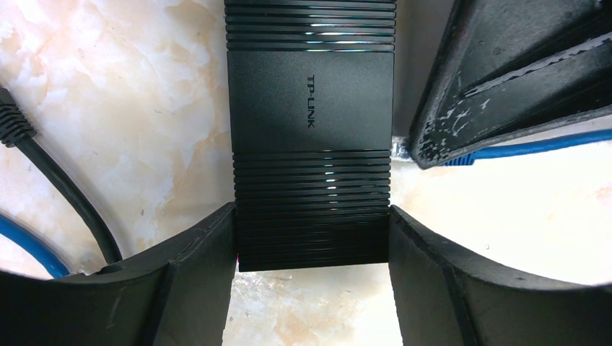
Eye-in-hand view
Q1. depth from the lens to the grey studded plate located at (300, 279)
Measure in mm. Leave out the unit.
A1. No grey studded plate in this image.

